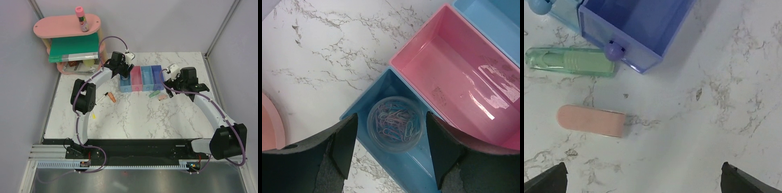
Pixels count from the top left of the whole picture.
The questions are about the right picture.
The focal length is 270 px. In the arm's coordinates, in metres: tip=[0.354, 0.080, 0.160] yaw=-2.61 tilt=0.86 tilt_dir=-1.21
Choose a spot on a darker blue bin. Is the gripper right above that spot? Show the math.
Darker blue bin: pixel (648, 2)
Spot straight below the gripper: (618, 152)
Error right in the picture ≈ 0.031 m
Error up in the picture ≈ 0.156 m
Picture right, in the arm's axes = (cos(yaw), sin(yaw)) = (cos(-2.61), sin(-2.61)) = (-0.862, -0.507)
Picture up, in the arm's axes = (-sin(yaw), cos(yaw)) = (0.507, -0.862)
Move = error right · picture right + error up · picture up = 0.031 · (-0.862, -0.507) + 0.156 · (0.507, -0.862) = (0.052, -0.150) m
New position = tip + move = (0.354, 0.080) + (0.052, -0.150) = (0.406, -0.070) m
Distance to move = √(0.052² + (-0.150)²) = 0.159 m
Lined up (within 0.02 m)? 0.159 ≥ 0.02, so no
